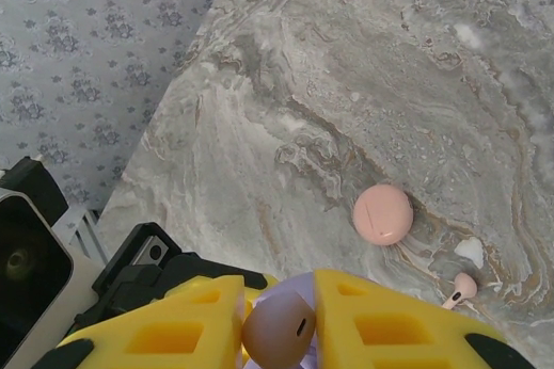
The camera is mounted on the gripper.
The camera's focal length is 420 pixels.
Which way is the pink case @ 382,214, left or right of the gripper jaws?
Right
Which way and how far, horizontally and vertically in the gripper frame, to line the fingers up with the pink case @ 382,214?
Right by 8.6 centimeters, then down by 12.8 centimeters
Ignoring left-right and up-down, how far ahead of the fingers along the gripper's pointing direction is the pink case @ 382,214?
20.3 centimeters
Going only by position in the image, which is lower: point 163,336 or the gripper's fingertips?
Point 163,336
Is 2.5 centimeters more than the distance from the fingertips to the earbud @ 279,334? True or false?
True
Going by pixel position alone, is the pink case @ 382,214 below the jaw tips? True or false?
False
